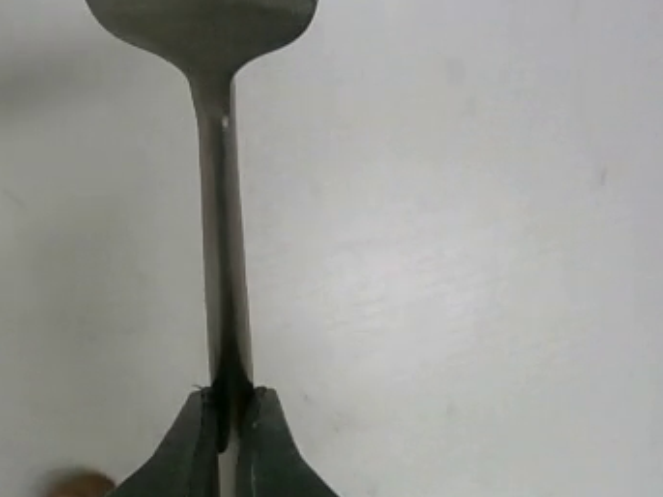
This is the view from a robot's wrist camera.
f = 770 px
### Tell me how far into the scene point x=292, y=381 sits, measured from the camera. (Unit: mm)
Relative to the camera, point x=292, y=381 sits at a depth of 265 millimetres.

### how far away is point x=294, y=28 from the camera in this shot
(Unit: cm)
The range from the camera to point x=294, y=28 is 12.6 centimetres.

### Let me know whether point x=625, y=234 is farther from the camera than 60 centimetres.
no

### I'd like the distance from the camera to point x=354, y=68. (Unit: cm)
From the lens, point x=354, y=68 is about 23.2 centimetres away.

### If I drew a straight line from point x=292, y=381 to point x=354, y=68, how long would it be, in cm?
The vector from point x=292, y=381 to point x=354, y=68 has a length of 10.7 centimetres.

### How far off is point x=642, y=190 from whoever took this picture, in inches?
Looking through the camera, point x=642, y=190 is about 10.6 inches away.

